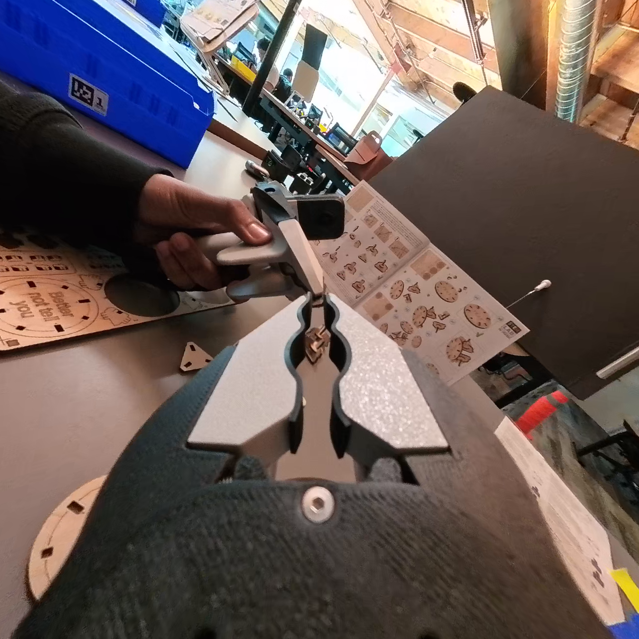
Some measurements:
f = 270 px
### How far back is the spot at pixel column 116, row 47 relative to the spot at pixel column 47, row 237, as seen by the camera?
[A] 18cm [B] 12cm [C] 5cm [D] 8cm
[B]

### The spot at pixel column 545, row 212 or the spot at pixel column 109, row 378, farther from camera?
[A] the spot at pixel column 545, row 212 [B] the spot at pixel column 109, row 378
[A]

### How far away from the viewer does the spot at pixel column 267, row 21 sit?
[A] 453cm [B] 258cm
[A]

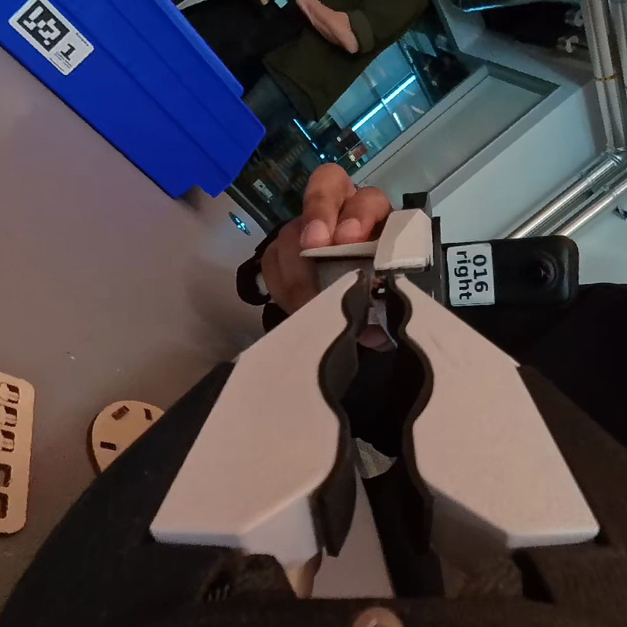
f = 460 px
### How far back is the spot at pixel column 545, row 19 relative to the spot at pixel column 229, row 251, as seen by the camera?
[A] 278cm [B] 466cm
[A]

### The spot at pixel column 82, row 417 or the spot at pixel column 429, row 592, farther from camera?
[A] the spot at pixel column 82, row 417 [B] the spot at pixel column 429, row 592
[B]

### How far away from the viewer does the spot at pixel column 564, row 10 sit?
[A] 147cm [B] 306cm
[B]

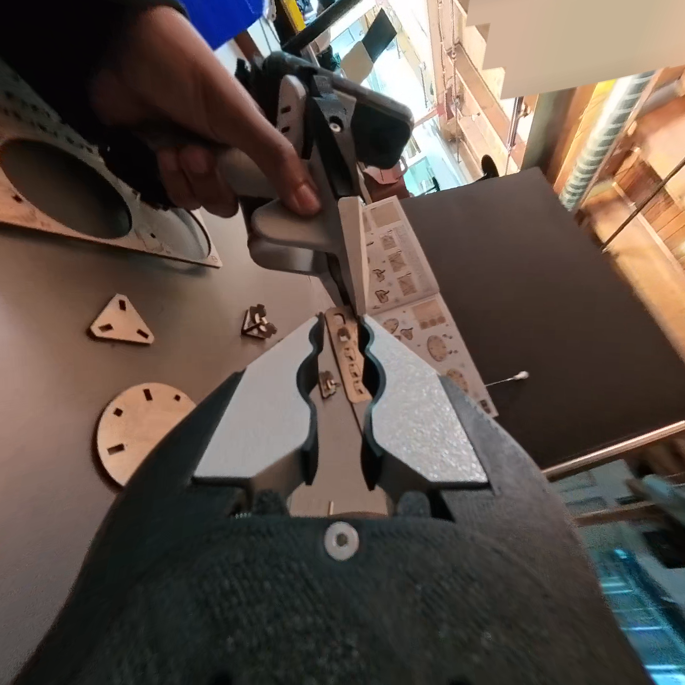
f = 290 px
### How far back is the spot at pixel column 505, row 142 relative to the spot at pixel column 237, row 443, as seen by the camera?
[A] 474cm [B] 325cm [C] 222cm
[A]

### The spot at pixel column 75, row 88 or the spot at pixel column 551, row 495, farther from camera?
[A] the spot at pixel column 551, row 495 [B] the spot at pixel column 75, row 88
[B]

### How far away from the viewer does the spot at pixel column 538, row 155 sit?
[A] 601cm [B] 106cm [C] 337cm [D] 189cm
[C]

